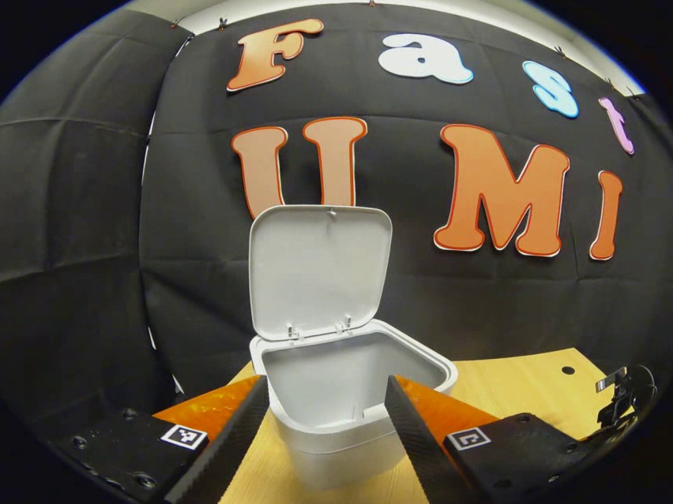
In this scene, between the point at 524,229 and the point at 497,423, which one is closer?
the point at 497,423

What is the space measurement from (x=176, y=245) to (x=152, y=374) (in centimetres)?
50.2

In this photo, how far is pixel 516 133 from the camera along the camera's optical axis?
429mm

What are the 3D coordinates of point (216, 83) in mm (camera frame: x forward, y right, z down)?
(519, -344, -570)

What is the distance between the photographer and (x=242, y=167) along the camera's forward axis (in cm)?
56.6

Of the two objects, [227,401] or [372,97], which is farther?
[372,97]

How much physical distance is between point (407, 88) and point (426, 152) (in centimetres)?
19.5

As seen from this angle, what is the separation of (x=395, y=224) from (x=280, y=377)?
1.373 feet

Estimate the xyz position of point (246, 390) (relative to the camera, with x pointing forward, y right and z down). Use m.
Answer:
(0.112, -0.049, 0.085)

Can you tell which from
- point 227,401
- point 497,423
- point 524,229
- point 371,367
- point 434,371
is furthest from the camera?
point 524,229

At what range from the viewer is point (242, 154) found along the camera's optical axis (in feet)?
1.821

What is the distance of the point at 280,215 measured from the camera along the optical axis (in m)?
0.295

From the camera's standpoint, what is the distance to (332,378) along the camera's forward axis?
411 mm

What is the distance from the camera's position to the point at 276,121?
0.529 meters

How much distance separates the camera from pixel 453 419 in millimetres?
78

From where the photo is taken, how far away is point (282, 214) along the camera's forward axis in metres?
0.294

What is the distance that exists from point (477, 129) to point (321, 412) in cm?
76.8

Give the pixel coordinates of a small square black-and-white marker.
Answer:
(178, 435)
